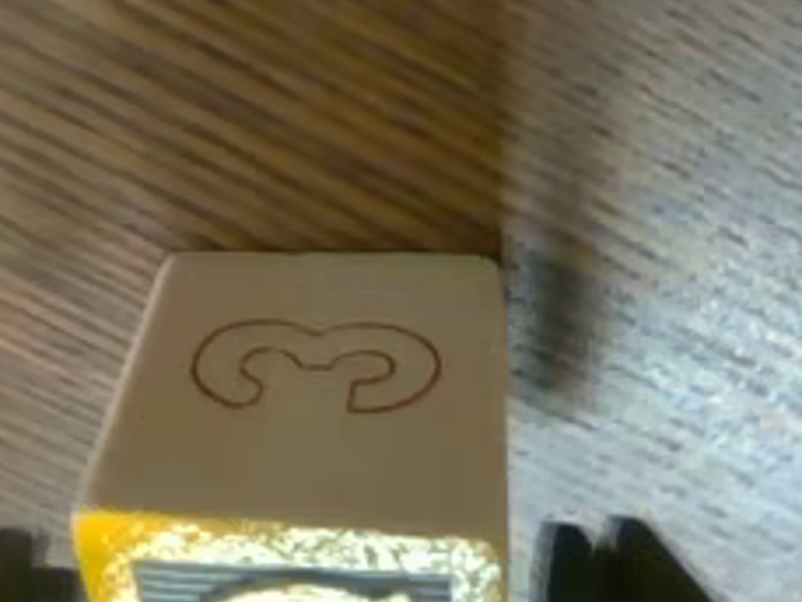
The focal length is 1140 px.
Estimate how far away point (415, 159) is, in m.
0.092
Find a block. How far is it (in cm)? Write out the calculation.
Pixel: (292, 512)
Opposite edges: (75, 519), (506, 519)
Span in the image = 506 - 75 = 431 px
Real span ≈ 2.9 cm
Depth = focal length × real span / span in the image = 1140 × 2.9 / 431 = 7.7 cm
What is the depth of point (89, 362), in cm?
11.1
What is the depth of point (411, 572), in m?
0.074
